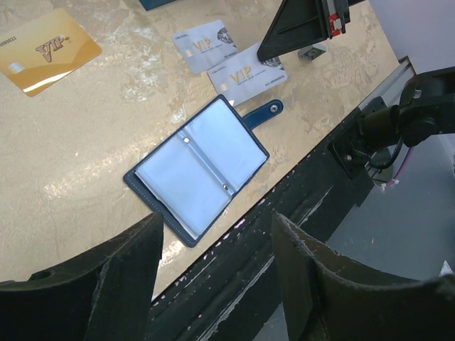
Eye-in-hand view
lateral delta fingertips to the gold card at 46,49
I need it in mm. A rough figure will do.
164 left
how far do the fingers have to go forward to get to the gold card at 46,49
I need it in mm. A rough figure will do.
177
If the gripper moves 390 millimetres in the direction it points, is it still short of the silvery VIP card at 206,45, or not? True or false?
False
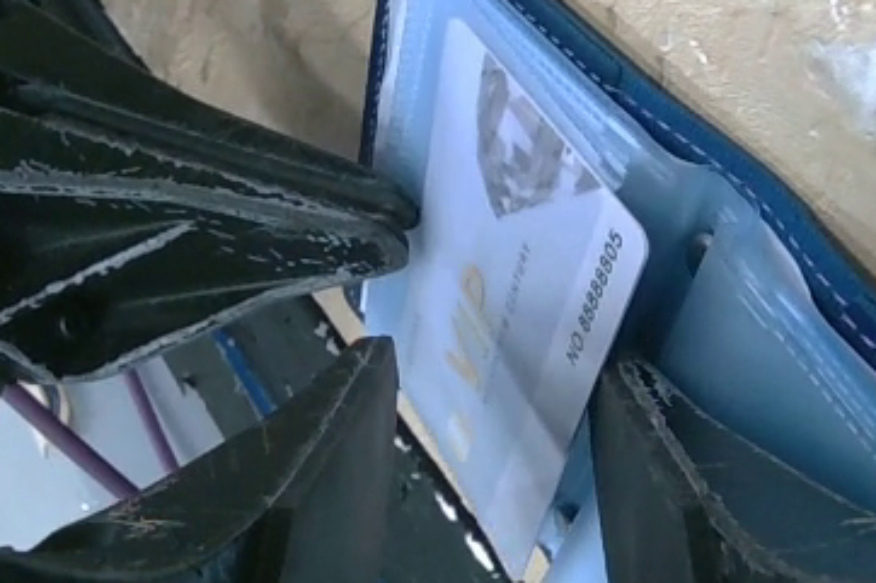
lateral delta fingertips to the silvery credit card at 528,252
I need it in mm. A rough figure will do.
6 right
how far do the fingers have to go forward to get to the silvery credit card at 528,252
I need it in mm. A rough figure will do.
8
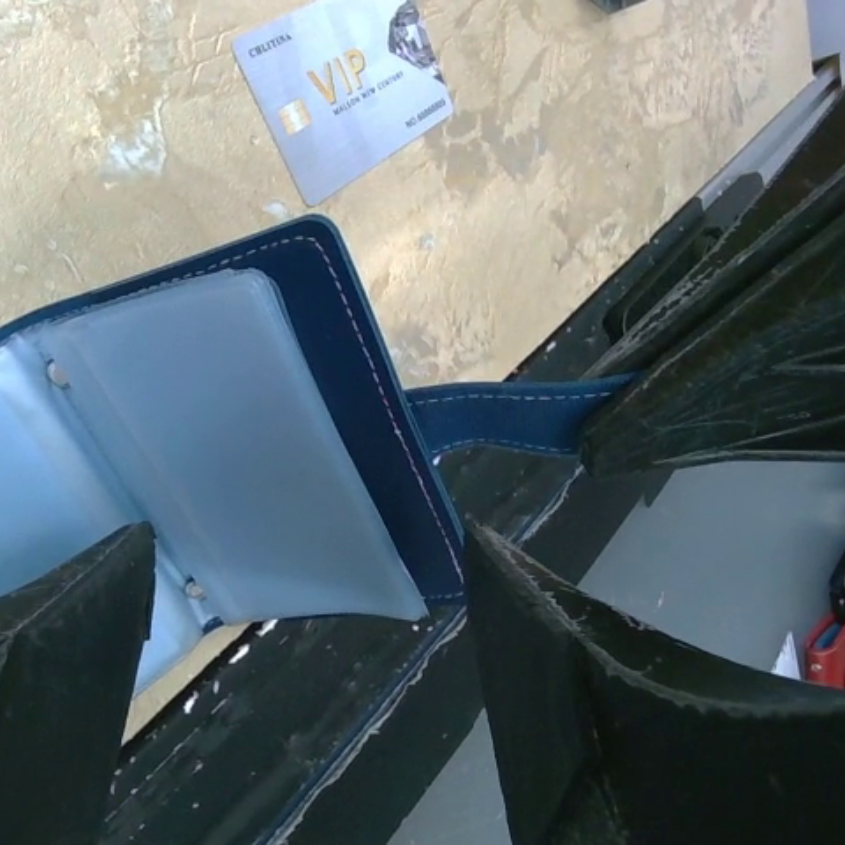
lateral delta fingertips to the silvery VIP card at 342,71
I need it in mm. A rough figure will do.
9 right
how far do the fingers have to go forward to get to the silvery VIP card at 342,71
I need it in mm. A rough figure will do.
161
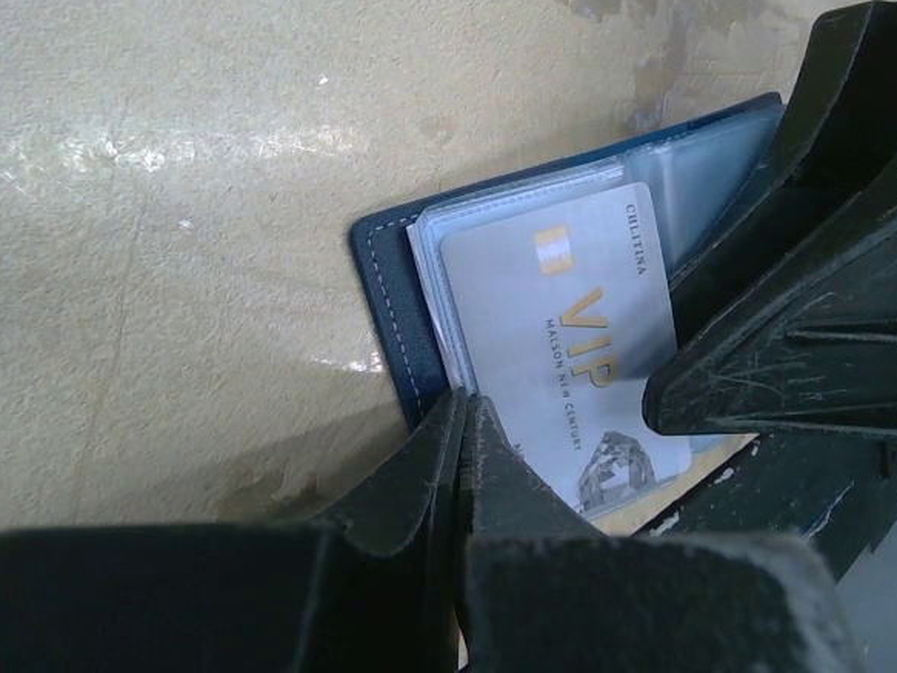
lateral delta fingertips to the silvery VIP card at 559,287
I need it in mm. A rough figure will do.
23 right
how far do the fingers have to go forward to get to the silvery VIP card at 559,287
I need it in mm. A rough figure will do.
20
